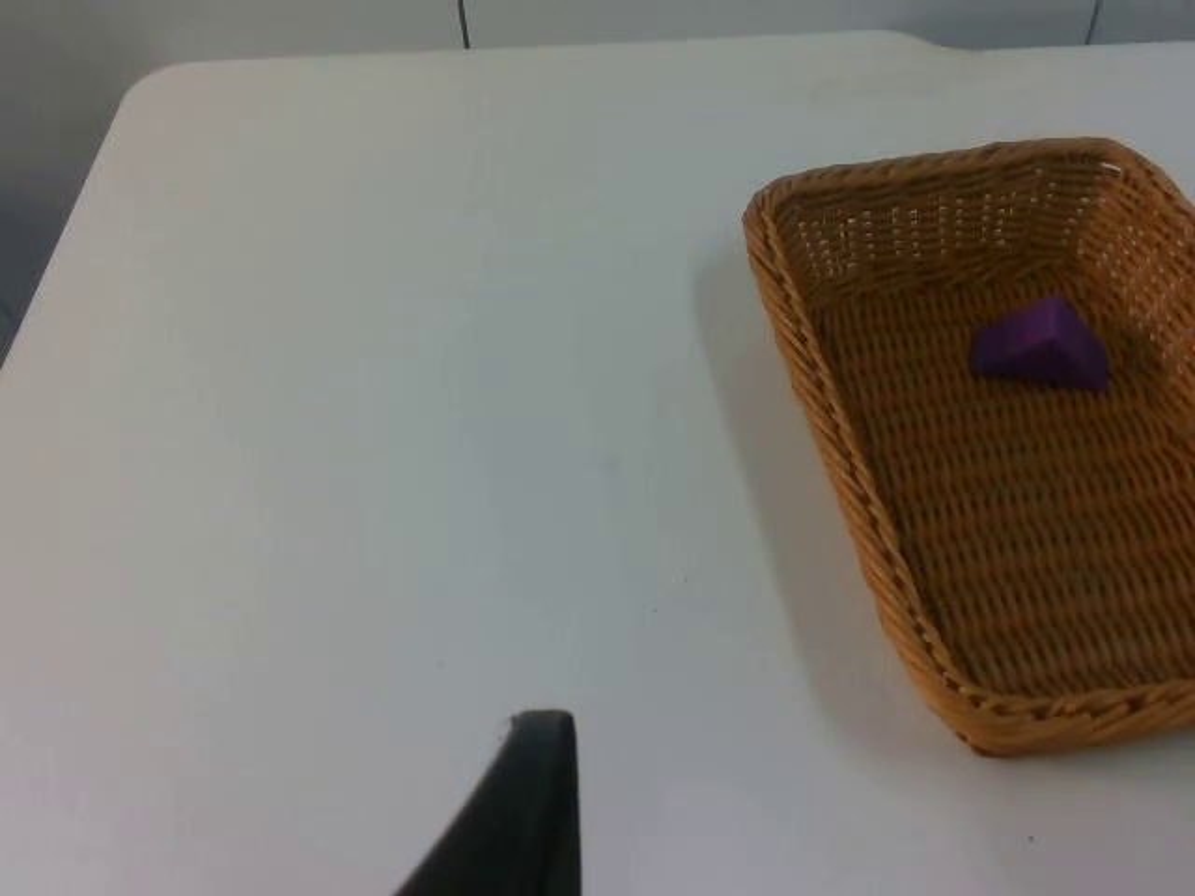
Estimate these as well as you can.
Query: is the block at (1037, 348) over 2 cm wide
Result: yes
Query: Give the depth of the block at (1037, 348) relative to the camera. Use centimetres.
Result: About 51.3 cm from the camera.
